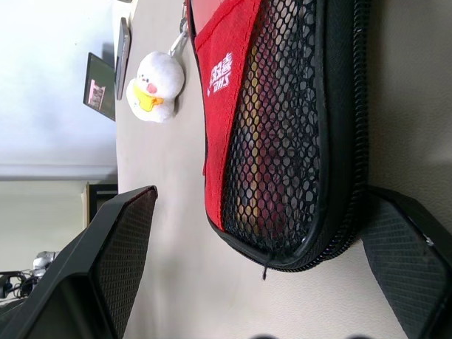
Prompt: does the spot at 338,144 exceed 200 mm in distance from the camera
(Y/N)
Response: N

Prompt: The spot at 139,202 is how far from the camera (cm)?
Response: 8.7 cm from the camera.

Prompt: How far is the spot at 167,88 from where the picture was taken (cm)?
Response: Looks like 27.8 cm.

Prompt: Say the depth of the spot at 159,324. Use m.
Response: Around 0.361 m.

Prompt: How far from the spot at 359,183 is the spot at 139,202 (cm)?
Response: approx 6.6 cm

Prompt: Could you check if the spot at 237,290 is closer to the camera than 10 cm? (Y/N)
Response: N

